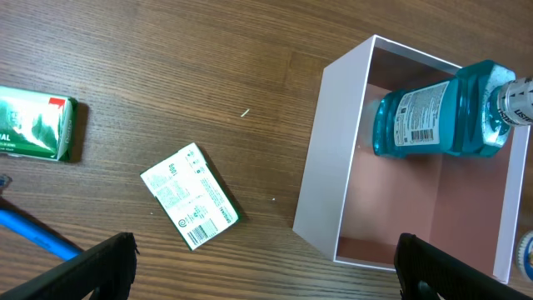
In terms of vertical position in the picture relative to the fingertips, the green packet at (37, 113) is further up.
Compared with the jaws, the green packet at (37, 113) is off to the left.
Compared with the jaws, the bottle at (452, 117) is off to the right.
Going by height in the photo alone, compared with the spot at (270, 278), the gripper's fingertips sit higher.
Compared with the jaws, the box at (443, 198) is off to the right.
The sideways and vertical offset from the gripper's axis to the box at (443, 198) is 223 millimetres right and 132 millimetres down.
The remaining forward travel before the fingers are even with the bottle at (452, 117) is 143 millimetres.
